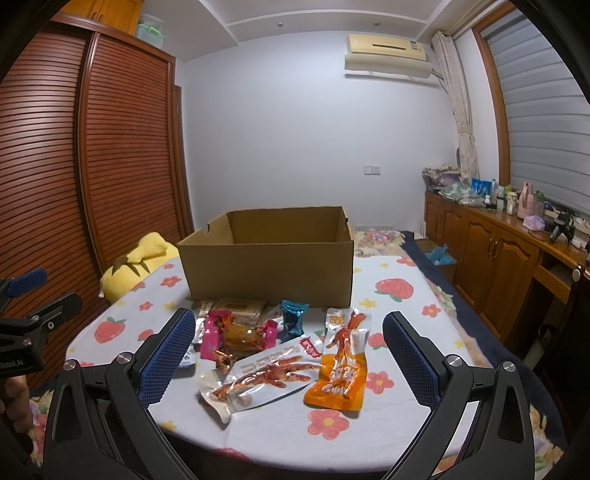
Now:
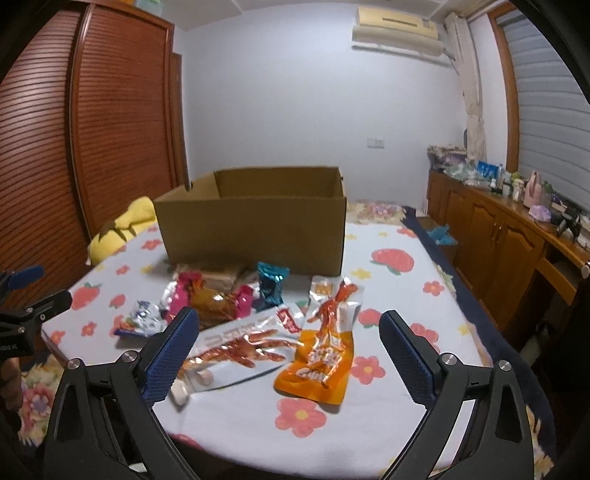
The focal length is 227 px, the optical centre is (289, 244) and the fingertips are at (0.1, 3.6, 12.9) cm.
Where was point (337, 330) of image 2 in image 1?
[352, 353]
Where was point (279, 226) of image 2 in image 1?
[296, 267]
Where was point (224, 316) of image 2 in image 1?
[255, 347]
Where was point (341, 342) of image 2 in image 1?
[356, 362]
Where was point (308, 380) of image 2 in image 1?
[332, 394]
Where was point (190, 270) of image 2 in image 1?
[216, 307]
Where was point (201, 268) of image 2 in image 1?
[226, 305]
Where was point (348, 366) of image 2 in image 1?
[363, 381]
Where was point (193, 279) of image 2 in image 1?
[222, 316]
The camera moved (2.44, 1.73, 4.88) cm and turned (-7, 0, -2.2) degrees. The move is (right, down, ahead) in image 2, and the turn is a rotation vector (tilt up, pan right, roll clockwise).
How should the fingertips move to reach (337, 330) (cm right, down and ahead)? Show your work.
Match in image 1: (352, 353)
Lens distortion: too large to triangulate
Depth ≈ 22.5 cm
Right of the camera ≈ 5.1 cm
Down from the camera ≈ 9.1 cm
From the fingertips = (right, down, depth) - fingertips = (5.1, 9.1, 22.5) - (0.1, 3.6, 12.9) = (5.0, 5.5, 9.6) cm
Between the fingers? no
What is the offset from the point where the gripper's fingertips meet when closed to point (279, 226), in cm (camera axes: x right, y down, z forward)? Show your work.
Match in image 1: (296, 267)
Lens distortion: small
Without the rotation = (296, 267) rotated by (7, 0, 2.2) degrees = (296, 239)
Disparity in x = 296 - 279 = 17 px
Pixels from centre = 296 - 289 = 7 px
Depth = (focal length * move right - pixels from centre * move ahead) / disparity = (227 * 2.44 - 7 * 4.88) / 17 = (553.88 - 34.16) / 17 = 519.72 / 17 = 30.6 cm
Right of the camera = (x - centre x) * depth / focal length = (279 - 289) * 30.6 / 227 = -1.3 cm
Down from the camera = (y - centre y) * depth / focal length = (226 - 244) * 30.6 / 227 = -2.4 cm
From the fingertips = (right, down, depth) - fingertips = (-1.3, -2.4, 30.6) - (0.1, 3.6, 12.9) = (-1.4, -6.0, 17.7) cm
Between the fingers? no
